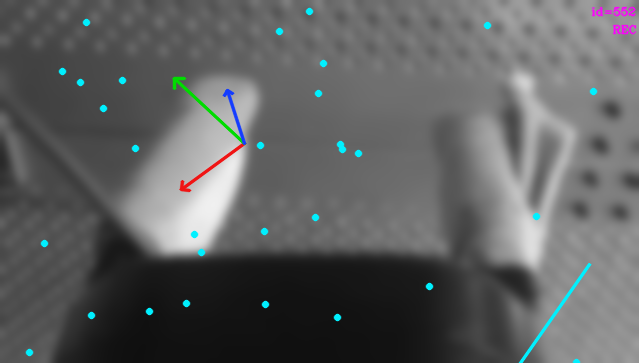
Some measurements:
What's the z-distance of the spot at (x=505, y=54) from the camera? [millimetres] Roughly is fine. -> Maybe 489 millimetres.
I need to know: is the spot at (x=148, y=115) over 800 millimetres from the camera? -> No.
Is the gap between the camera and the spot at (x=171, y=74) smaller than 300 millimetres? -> No.
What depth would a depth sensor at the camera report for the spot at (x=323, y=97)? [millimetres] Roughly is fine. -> The depth is 520 millimetres.
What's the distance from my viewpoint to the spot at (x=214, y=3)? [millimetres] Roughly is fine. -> About 483 millimetres from the camera.
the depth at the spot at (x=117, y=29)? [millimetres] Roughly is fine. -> Around 500 millimetres.
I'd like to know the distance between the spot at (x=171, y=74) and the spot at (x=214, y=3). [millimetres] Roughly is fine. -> Somewhere around 62 millimetres.
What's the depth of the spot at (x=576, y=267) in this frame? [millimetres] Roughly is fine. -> The camera is 604 millimetres from the spot at (x=576, y=267).
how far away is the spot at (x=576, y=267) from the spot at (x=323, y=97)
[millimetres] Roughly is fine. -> approx 253 millimetres
